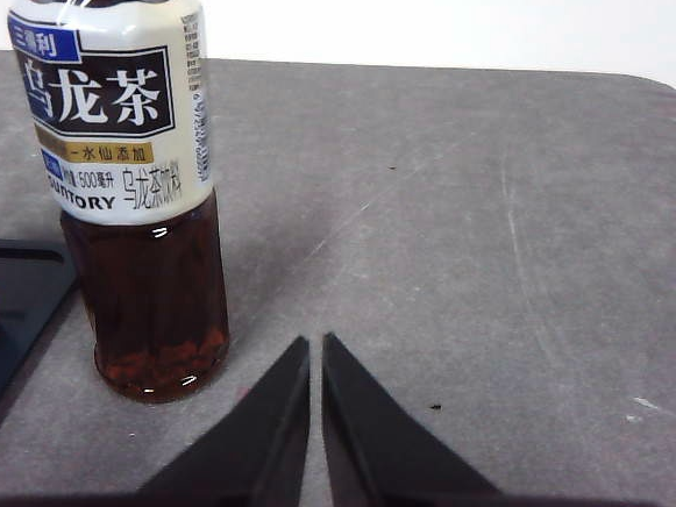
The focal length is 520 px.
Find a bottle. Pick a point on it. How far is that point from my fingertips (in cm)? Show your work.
Where the fingertips would meet: at (317, 353), depth ≈ 12.3 cm
Bottle: at (106, 28), depth ≈ 15.5 cm
Forward = object depth - fingertip depth = 15.5 - 12.3 = 3.2 cm
Right of the fingertips ≈ -6.2 cm
Down from the fingertips ≈ -8.8 cm
Total distance = sqrt(forward^2 + right^2 + down^2) = sqrt(3.2^2 + (-6.2)^2 + (-8.8)^2) = 11.2 cm
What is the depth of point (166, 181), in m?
0.188
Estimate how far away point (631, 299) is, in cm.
32.2
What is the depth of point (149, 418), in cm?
24.0
